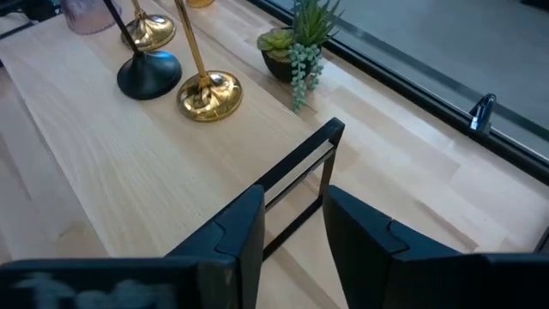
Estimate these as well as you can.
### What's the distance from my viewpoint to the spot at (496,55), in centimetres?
It's about 168cm away.

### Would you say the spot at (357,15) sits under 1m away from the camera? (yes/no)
No

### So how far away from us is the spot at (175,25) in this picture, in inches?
It's 14in away.

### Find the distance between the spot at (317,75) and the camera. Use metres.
Looks like 0.45m.

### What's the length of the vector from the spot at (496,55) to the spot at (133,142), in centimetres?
My estimate is 214cm.

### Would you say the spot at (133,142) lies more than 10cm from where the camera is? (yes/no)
Yes

